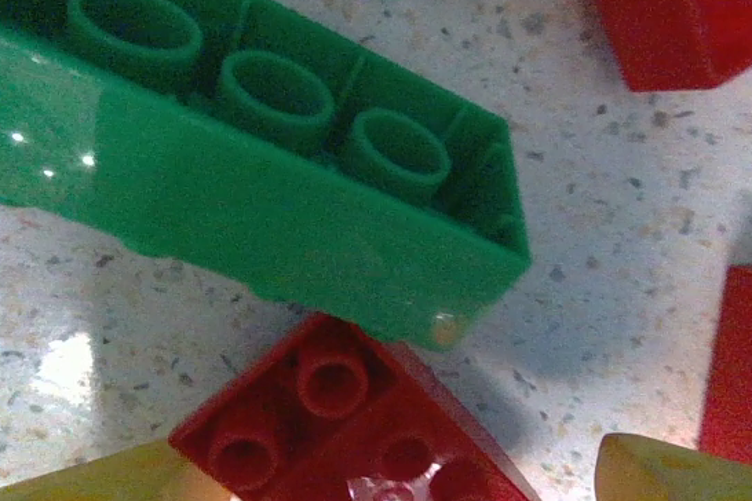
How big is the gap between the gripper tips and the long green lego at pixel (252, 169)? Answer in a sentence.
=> It measures 0.062 metres.
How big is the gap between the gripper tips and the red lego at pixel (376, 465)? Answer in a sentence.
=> It measures 0.014 metres.
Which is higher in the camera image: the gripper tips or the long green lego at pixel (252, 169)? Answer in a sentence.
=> The long green lego at pixel (252, 169) is higher in the camera image.
